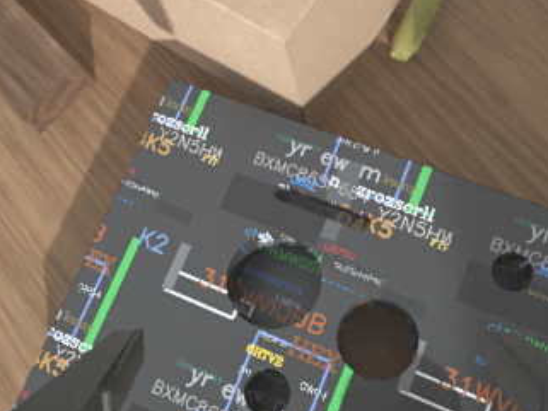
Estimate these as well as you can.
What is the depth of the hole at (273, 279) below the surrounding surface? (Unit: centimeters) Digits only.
2.3
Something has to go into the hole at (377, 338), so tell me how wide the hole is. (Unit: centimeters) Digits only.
2.8
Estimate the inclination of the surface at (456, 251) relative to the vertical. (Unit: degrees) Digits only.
90
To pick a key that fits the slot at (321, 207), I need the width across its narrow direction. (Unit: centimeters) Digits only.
0.6
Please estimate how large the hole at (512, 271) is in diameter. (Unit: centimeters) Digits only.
1.4
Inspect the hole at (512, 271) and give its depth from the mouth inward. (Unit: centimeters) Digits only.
2.3
